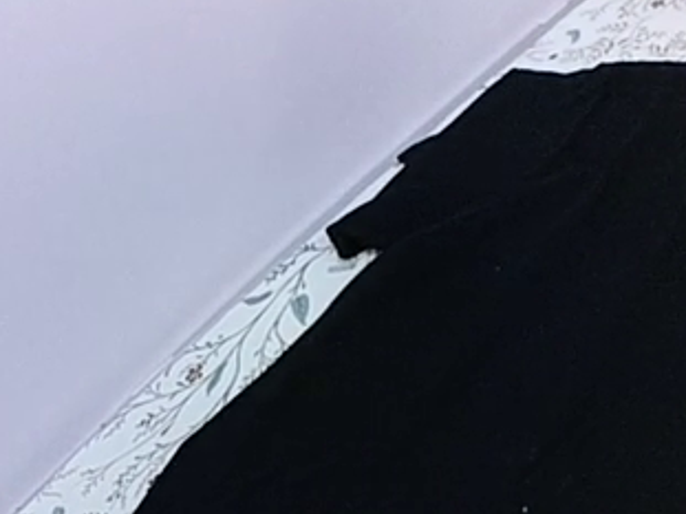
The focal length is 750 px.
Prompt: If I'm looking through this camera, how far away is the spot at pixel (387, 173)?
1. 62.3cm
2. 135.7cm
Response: 1.

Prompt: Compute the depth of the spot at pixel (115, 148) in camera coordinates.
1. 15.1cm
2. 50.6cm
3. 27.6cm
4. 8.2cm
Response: 2.

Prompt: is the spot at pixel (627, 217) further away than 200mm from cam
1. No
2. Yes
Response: 2.

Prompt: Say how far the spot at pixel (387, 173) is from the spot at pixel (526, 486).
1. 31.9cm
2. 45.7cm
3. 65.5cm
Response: 1.

